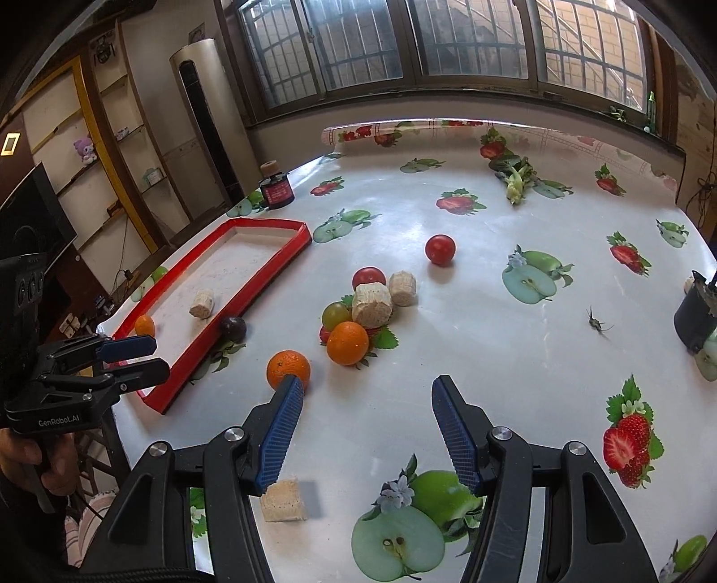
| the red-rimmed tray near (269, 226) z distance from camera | 39.8 cm. |
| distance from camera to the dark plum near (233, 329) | 25.9 cm. |
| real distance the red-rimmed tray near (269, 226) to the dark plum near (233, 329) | 20.4 cm. |
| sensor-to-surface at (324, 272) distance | 31.9 cm. |
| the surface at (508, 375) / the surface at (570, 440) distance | 7.4 cm. |
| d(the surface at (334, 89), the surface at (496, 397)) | 189.0 cm. |
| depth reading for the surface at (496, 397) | 18.0 cm. |
